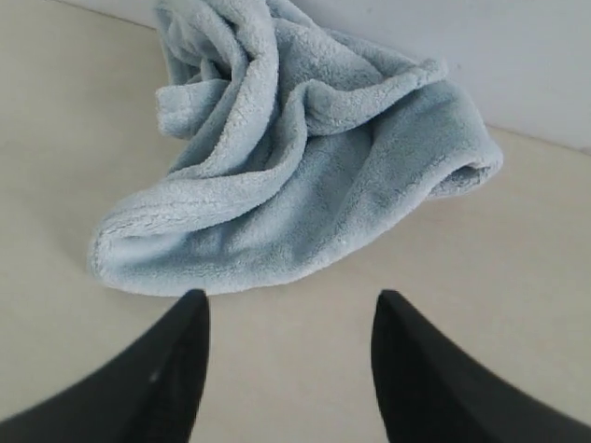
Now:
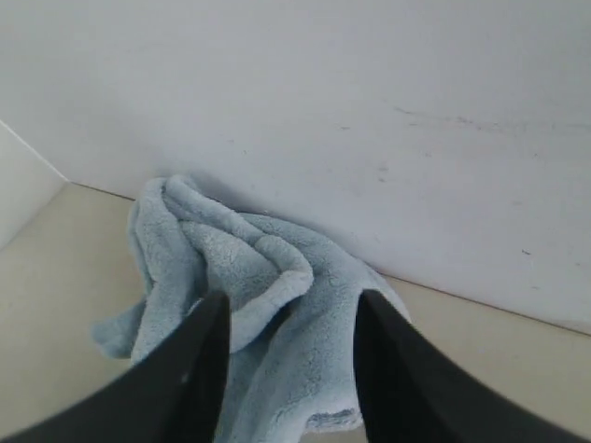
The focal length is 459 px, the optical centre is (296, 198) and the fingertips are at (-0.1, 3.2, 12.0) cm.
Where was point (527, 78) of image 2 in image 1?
out of view
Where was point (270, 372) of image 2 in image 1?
[397, 143]
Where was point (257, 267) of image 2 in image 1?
[362, 63]
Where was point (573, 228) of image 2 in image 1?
out of view
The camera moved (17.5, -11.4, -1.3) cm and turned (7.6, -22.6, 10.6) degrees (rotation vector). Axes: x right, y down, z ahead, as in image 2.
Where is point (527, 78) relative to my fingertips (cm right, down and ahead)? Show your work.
In image 1: out of view, so can't triangulate
Depth: about 15.8 cm
Right of the camera = (x - centre x) * depth / focal length = (527 - 296) * 15.8 / 459 = 8.0 cm
Down from the camera = (y - centre y) * depth / focal length = (78 - 198) * 15.8 / 459 = -4.1 cm
From the fingertips = (right, down, depth) - fingertips = (8.0, -4.1, 15.8) - (-0.1, 3.2, 12.0) = (8.1, -7.3, 3.8) cm
Between the fingers? no
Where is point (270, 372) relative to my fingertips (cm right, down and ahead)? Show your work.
In image 1: (397, 143)
Lens distortion: small
Corrected for the turn = (397, 143) rotated by (-7.6, 22.6, -10.6) degrees = (605, 161)
Disparity in x = 605 - 270 = 335 px
Pixels from centre = 605 - 296 = 309 px
Depth = (focal length * move right - pixels from centre * move ahead) / disparity = (459 * 17.5 - 309 * (-1.3)) / 335 = (8032.5 - (-401.7)) / 335 = 8434.2 / 335 = 25.2 cm
Right of the camera = (x - centre x) * depth / focal length = (270 - 296) * 25.2 / 459 = -1.4 cm
Down from the camera = (y - centre y) * depth / focal length = (372 - 198) * 25.2 / 459 = 9.6 cm
From the fingertips = (right, down, depth) - fingertips = (-1.4, 9.6, 25.2) - (-0.1, 3.2, 12.0) = (-1.3, 6.4, 13.2) cm
Between the fingers? no
